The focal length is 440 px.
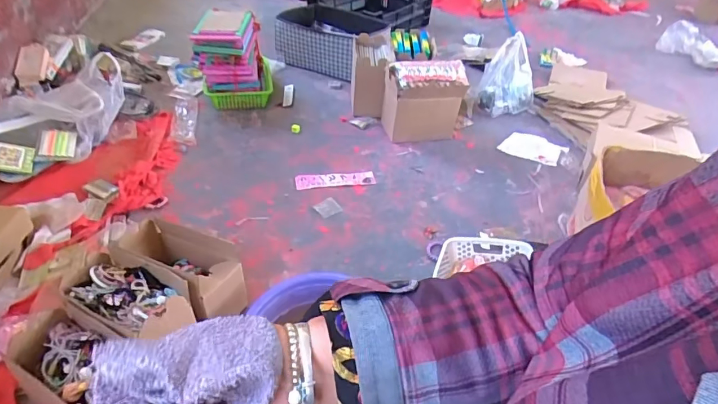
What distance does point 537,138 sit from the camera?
5.168 ft

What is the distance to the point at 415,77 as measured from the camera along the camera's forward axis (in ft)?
4.490

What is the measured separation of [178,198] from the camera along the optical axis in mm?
1207

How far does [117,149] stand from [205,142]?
0.866ft

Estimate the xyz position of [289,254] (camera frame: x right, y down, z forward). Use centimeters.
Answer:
(-17.0, 12.8, 107.3)

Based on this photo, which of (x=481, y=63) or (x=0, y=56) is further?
(x=481, y=63)

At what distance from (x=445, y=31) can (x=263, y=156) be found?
5.353 ft

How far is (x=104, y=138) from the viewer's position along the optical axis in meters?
1.399

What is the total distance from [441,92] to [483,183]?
320mm

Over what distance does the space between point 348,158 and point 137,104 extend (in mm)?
808

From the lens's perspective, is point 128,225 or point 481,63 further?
point 481,63

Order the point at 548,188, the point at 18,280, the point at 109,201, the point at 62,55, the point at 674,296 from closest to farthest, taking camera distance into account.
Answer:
the point at 674,296
the point at 18,280
the point at 109,201
the point at 548,188
the point at 62,55

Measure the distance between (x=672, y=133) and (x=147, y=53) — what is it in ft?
7.151

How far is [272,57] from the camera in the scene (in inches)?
75.50

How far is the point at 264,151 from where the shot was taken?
1432mm

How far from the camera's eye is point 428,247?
1.110 metres

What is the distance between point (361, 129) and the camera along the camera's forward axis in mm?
1566

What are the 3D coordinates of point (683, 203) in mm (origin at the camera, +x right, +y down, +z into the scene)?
(152, 0, 206)

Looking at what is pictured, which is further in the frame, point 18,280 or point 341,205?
point 341,205

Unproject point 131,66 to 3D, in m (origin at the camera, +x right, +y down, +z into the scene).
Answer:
(-0.948, -0.566, 1.817)

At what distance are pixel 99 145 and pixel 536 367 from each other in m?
1.475

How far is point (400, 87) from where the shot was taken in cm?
137.7

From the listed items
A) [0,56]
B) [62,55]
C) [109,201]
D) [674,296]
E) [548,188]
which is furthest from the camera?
[62,55]
